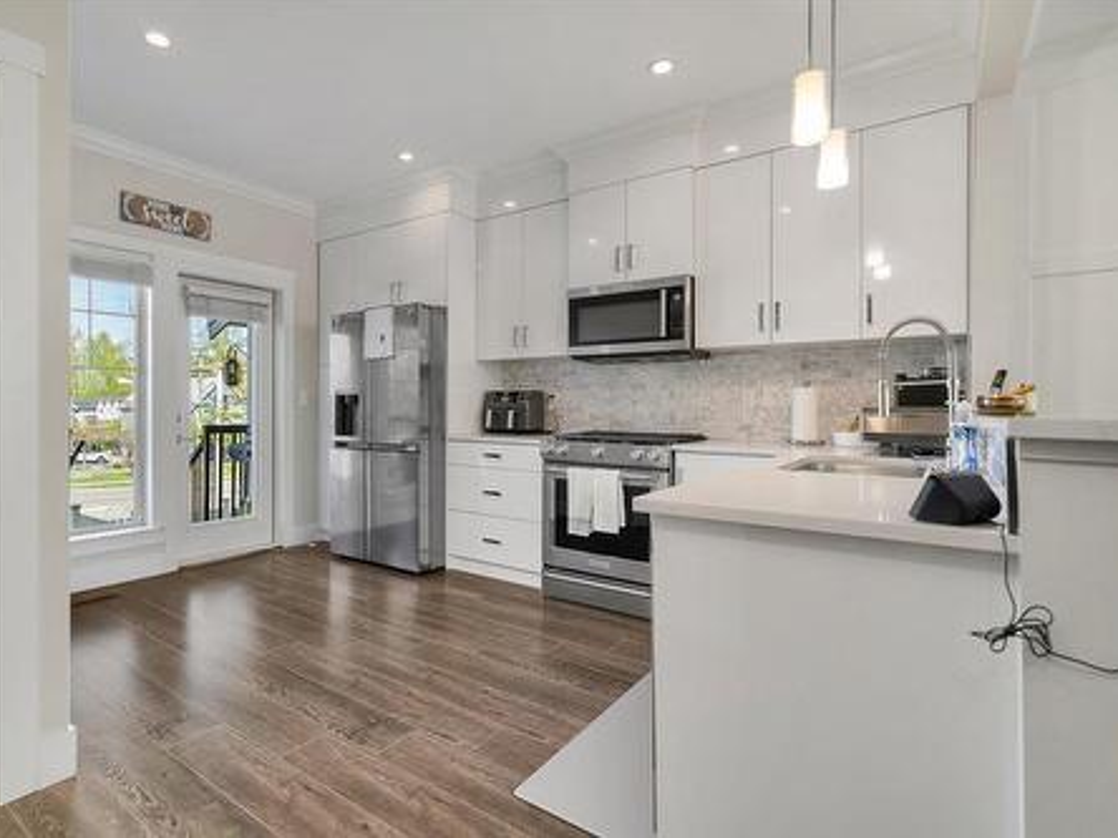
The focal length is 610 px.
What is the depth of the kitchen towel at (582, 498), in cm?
334.2
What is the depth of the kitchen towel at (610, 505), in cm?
323.6
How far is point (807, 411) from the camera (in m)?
3.084
